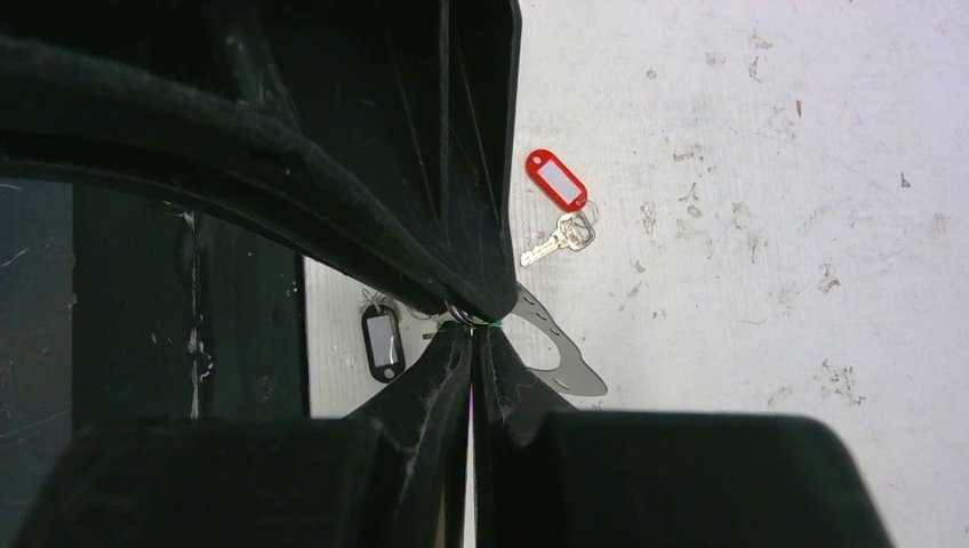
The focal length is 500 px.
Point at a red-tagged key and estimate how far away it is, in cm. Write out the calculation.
Position in the image: (550, 174)
Edges: (530, 154), (582, 206)
Span in the image = √((582 - 530)² + (206 - 154)²) = 74 px
Actual span ≈ 4.9 cm
Distance from the camera = focal length · actual span / span in the image = 500 · 4.9 / 74 = 33.1 cm
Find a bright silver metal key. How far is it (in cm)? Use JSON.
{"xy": [574, 234], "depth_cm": 32.6}
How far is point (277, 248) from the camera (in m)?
0.31
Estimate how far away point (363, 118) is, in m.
0.10
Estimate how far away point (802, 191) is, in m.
0.34
